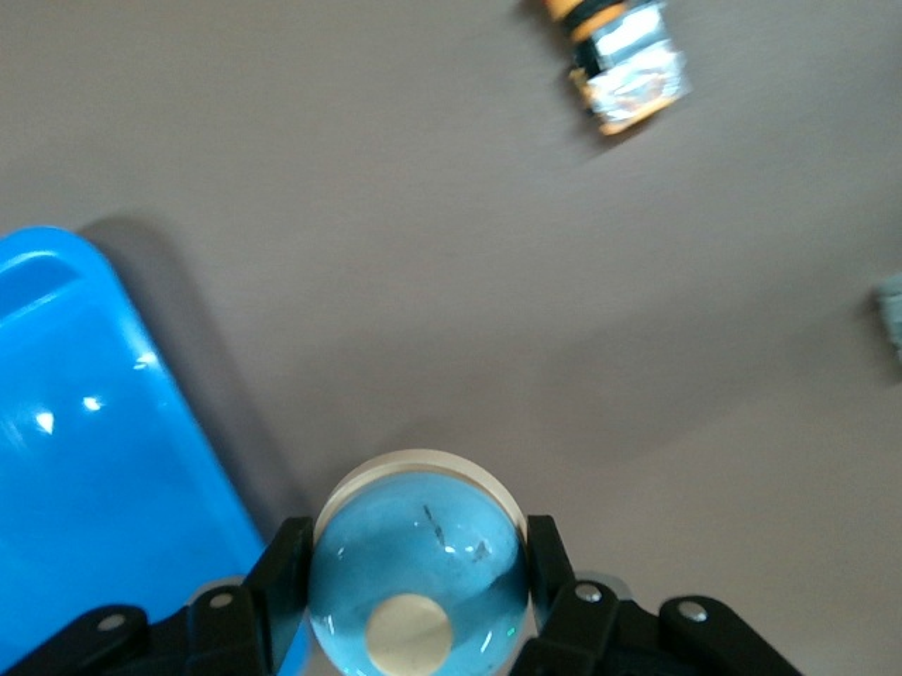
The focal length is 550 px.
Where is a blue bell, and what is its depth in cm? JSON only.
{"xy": [415, 569], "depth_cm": 12.7}
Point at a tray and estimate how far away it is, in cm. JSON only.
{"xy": [83, 465], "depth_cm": 30.0}
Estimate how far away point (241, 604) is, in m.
0.110
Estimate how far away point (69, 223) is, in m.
0.282
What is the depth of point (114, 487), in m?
0.301
